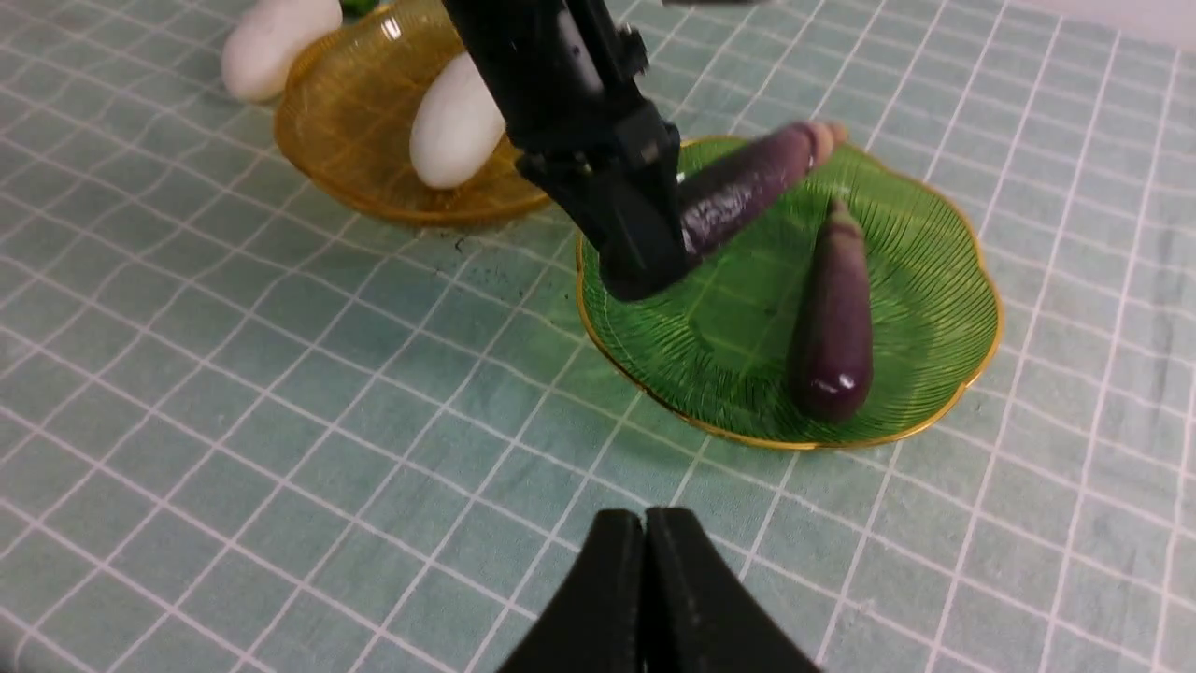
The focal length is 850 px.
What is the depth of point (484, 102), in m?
0.576
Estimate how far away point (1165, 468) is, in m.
0.470
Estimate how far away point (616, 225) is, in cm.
38.1
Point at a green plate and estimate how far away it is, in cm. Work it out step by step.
Position in the image: (695, 342)
Edges: (631, 379), (980, 253)
Size in the image = √((980 - 631)² + (379 - 253)²) = 371 px
Actual size ≈ 22.7 cm
Distance = focal length · actual size / size in the image = 850 · 22.7 / 371 = 52.0 cm
